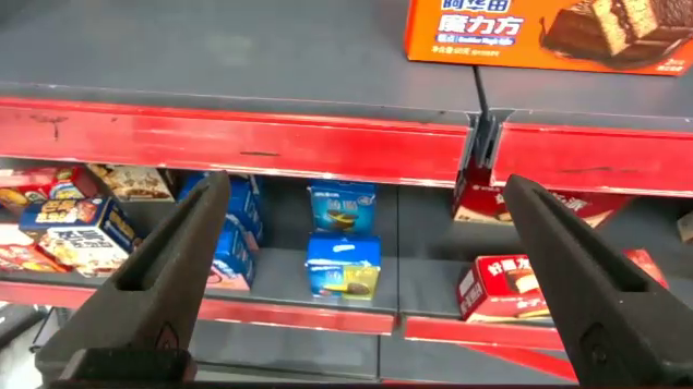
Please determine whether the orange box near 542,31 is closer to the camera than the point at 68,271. Yes
